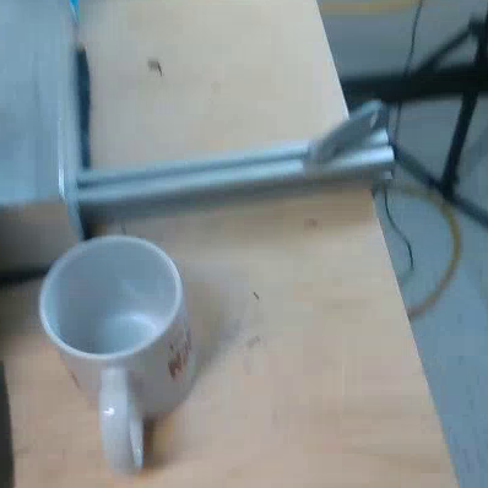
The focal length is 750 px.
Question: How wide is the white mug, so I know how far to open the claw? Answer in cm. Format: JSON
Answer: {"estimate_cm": 7.3}

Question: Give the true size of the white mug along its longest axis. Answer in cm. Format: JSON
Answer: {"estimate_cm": 12.0}

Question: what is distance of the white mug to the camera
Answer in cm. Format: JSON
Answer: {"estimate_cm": 48.3}

